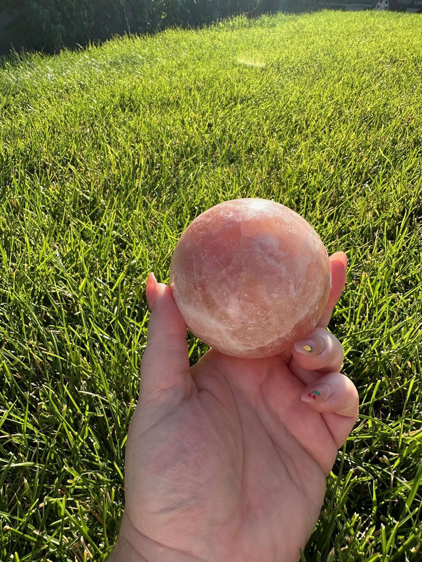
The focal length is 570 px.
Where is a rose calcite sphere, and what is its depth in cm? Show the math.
Position in the image: (250, 277)
Opposite edges: (181, 235), (318, 318)
Apparent span = sqrt((318 - 181)^2 + (318 - 235)^2) = 160 px
Actual span ≈ 7.0 cm
Depth = focal length * actual span / apparent span = 570 * 7.0 / 160 = 24.9 cm
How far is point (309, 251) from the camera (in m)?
0.255
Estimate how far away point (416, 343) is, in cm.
30.8
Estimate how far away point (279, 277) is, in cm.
24.4
